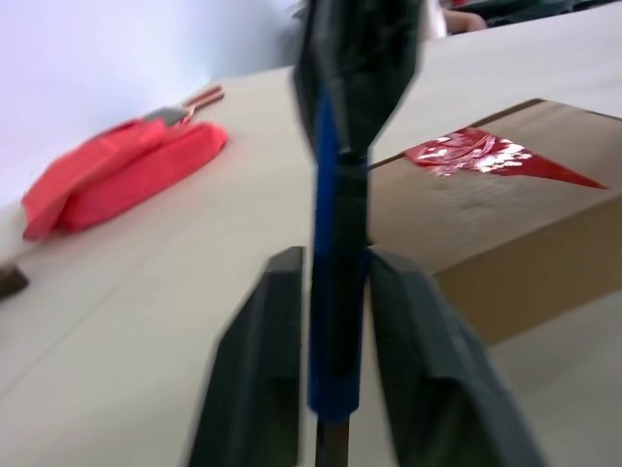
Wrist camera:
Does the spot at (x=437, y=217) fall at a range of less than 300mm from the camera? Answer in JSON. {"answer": true}
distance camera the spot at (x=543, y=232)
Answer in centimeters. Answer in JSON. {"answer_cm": 12.8}
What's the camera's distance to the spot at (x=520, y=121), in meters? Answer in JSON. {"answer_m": 0.189}
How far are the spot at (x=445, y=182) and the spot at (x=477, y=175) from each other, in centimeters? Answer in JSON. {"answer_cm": 1.3}
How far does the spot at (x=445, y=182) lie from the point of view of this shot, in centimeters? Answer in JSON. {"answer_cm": 17.0}
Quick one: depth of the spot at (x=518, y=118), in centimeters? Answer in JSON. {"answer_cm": 19.2}
